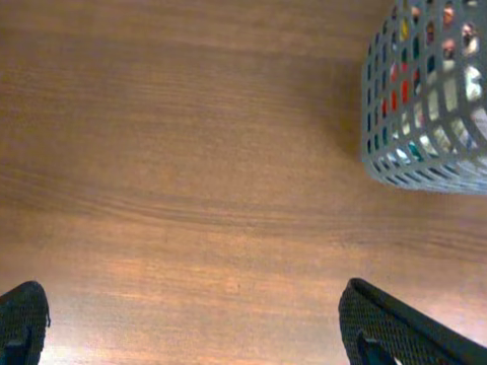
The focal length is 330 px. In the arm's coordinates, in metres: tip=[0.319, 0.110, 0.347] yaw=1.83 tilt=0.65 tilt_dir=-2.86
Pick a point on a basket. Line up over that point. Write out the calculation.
Basket: at (441, 133)
Where the gripper would land: (203, 257)
Offset right in the picture ≈ 0.201 m
Offset up in the picture ≈ 0.110 m
Picture right, in the arm's axes = (cos(yaw), sin(yaw)) = (cos(1.83), sin(1.83)) = (-0.256, 0.967)
Picture up, in the arm's axes = (-sin(yaw), cos(yaw)) = (-0.967, -0.256)
Move = offset right · picture right + offset up · picture up = 0.201 · (-0.256, 0.967) + 0.110 · (-0.967, -0.256) = (-0.158, 0.166) m
New position = tip + move = (0.319, 0.110) + (-0.158, 0.166) = (0.161, 0.276) m
Length of the move = √((-0.158)² + 0.166²) = 0.229 m
Lined up before the move (within 0.02 m)? 0.229 ≥ 0.02, so no
